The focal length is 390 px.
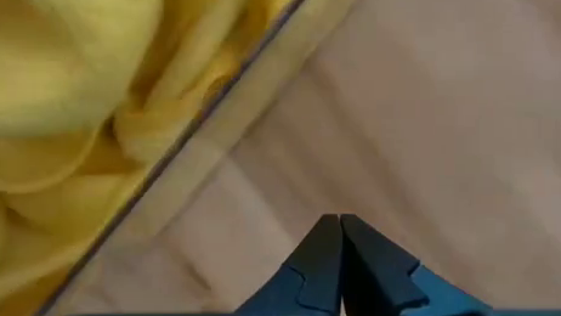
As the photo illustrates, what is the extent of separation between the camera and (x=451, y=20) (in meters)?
0.152

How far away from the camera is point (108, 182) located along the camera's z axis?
17.1 centimetres

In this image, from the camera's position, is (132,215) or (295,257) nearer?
(295,257)

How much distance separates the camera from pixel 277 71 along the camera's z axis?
0.549 ft

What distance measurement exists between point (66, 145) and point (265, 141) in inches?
3.04

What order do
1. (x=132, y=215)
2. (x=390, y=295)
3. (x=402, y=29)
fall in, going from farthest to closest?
(x=132, y=215)
(x=402, y=29)
(x=390, y=295)

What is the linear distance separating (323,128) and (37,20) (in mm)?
105

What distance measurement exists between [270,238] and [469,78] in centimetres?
10.6

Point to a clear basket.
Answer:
(214,102)

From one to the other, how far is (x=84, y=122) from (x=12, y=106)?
2.1 cm

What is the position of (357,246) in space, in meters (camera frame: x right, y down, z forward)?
(0.016, 0.019, 0.082)

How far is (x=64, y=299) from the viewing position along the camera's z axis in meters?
0.198

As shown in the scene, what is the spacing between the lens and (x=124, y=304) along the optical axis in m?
0.192

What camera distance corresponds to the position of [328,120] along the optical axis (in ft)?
0.541

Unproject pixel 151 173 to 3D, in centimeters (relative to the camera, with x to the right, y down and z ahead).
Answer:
(-5.6, 0.7, 17.6)

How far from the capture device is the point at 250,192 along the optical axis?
0.174 meters

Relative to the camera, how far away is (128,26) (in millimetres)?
136
